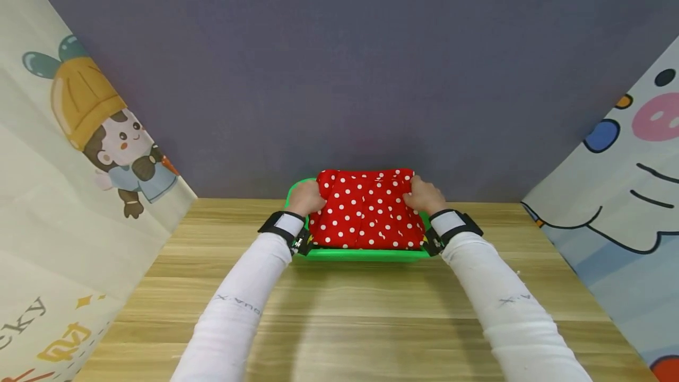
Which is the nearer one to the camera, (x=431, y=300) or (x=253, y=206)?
(x=431, y=300)

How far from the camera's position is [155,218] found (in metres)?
0.607

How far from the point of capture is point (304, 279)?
1.849 ft

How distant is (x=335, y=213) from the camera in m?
0.556

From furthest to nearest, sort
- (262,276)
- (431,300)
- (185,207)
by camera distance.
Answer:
(185,207) > (431,300) > (262,276)

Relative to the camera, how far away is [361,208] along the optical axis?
0.574m

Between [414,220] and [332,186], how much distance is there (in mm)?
200

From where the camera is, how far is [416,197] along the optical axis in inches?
18.68

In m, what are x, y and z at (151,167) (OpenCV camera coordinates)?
(-0.440, -0.064, 0.588)

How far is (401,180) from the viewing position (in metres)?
0.568

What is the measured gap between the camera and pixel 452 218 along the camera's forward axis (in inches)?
15.24

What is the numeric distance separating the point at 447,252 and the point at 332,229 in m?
0.245

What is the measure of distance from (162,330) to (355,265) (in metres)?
0.402

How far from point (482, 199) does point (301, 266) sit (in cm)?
58.7

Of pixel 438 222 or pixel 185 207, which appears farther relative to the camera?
pixel 185 207

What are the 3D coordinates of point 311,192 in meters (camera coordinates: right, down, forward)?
(-0.050, 0.003, 0.478)

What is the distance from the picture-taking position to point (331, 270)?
1.890 ft

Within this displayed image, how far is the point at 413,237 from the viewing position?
53.8 cm

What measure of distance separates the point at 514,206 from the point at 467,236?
20.39 inches

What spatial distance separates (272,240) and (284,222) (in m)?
0.037

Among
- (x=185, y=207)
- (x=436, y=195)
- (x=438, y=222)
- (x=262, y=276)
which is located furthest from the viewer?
(x=185, y=207)

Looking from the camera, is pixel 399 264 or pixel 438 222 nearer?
pixel 438 222

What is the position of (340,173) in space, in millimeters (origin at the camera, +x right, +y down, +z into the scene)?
(8, -47, 585)
